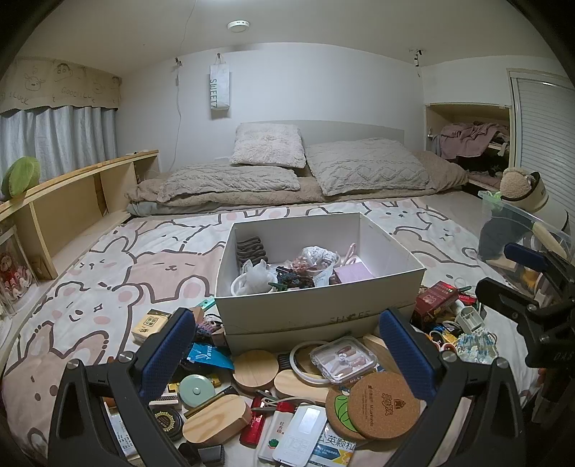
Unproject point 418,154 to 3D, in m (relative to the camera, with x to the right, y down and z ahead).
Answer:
(0.954, -0.665, 1.280)

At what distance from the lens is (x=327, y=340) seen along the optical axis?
1.014 ft

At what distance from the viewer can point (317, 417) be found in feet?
0.642

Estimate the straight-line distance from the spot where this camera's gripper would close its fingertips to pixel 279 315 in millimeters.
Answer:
163

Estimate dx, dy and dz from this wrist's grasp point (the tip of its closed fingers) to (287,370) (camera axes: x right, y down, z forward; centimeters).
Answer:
(0.3, 12.9, 12.9)

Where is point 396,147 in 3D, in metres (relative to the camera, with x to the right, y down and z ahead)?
(0.685, -0.616, 1.142)

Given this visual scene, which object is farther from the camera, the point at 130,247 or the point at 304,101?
the point at 304,101

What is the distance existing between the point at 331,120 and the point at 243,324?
1.378 metres

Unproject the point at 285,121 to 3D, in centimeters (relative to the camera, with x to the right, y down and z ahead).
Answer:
(0.1, -77.9, 121.4)

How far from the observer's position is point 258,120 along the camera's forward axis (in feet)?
3.923

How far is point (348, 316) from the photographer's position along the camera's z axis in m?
0.301

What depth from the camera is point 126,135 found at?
1.070 m

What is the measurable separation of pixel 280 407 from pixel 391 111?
1.725 meters

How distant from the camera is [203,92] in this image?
41.34 inches

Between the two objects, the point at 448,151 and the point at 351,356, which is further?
the point at 448,151

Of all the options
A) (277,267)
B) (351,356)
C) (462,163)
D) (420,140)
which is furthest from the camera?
(420,140)

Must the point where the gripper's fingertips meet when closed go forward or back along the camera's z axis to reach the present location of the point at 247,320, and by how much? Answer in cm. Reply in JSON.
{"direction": "forward", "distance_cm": 15.1}

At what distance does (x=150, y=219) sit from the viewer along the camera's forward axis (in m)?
0.822

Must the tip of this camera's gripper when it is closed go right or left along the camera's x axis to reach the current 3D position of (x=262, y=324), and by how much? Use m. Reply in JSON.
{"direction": "left", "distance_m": 0.030}

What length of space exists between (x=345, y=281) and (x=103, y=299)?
0.552m

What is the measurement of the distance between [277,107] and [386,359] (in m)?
1.378

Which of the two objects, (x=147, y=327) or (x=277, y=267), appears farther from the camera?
(x=277, y=267)

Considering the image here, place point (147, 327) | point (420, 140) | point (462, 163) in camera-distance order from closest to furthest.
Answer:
point (147, 327)
point (462, 163)
point (420, 140)

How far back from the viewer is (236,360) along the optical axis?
0.286 metres

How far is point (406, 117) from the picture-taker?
1257 millimetres

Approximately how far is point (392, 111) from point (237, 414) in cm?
176.3

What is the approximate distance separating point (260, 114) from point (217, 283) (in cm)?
123.9
